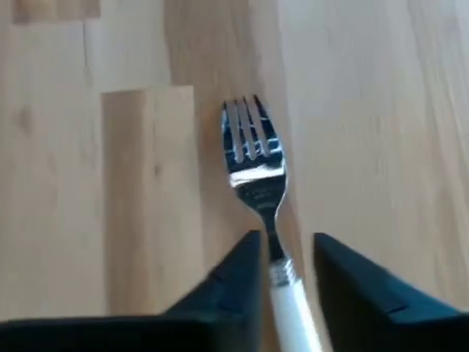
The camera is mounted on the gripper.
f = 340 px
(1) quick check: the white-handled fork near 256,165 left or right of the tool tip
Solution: left
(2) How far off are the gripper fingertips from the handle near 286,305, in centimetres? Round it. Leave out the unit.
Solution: 3
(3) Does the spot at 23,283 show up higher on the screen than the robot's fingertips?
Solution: no
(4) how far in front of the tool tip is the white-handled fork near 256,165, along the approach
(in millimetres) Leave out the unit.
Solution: 34
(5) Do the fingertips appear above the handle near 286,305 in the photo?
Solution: yes
